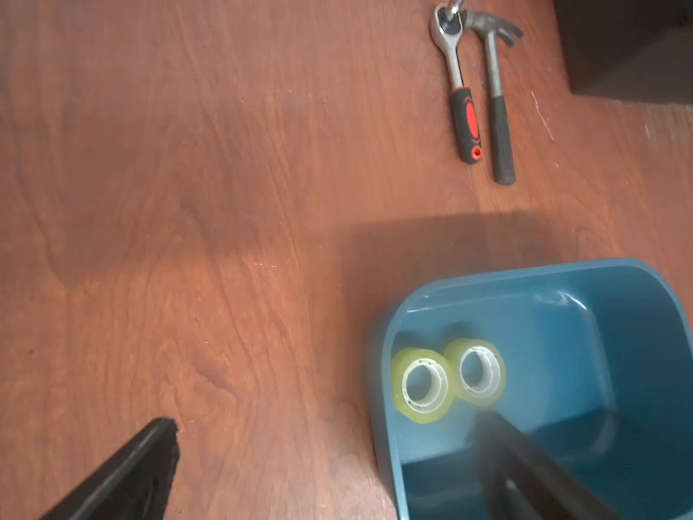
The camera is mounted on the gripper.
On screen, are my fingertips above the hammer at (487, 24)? no
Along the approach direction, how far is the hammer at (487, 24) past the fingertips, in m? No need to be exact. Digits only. 0.32
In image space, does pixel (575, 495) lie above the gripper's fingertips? no
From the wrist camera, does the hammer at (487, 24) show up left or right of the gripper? right
